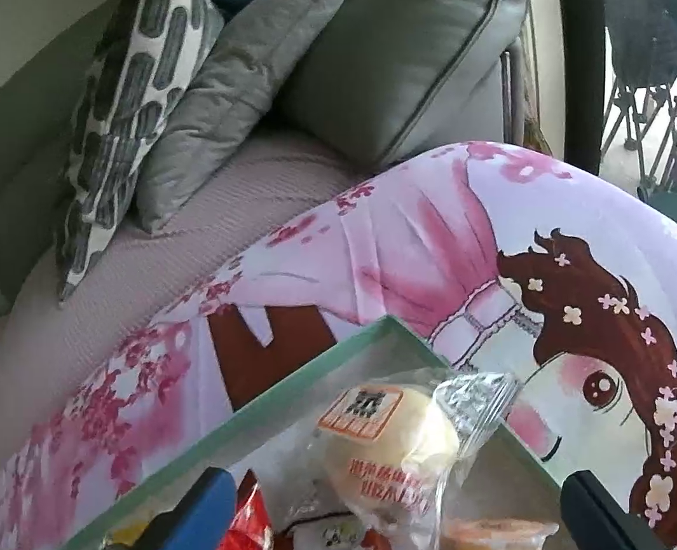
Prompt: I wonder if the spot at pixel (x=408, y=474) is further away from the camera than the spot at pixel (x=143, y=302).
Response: no

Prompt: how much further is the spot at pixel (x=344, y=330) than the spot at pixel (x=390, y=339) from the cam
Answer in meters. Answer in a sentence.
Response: Seen from the camera, the spot at pixel (x=344, y=330) lies further off than the spot at pixel (x=390, y=339) by about 0.04 m.

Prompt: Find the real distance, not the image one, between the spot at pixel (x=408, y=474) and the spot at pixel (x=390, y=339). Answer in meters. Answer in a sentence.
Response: A string stretched from the spot at pixel (x=408, y=474) to the spot at pixel (x=390, y=339) would measure 0.10 m.

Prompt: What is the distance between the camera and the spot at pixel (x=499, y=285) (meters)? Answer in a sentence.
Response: In this image, the depth of the spot at pixel (x=499, y=285) is roughly 0.23 m.

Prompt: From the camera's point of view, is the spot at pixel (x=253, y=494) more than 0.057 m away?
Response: yes

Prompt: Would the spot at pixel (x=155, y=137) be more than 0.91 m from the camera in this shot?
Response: no

